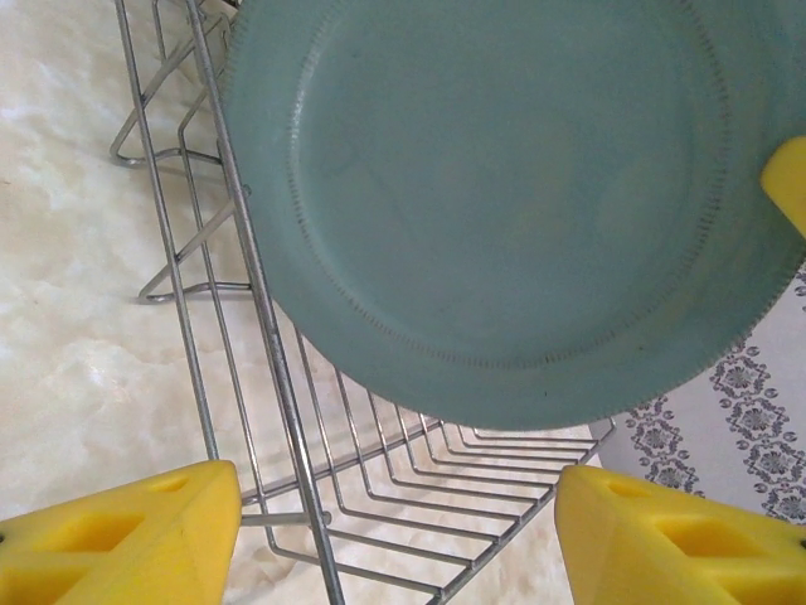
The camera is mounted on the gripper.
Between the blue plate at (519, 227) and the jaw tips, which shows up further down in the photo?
the jaw tips
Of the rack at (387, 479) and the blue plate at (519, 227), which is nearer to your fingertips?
blue plate
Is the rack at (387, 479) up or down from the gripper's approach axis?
down
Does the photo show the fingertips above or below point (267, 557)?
above
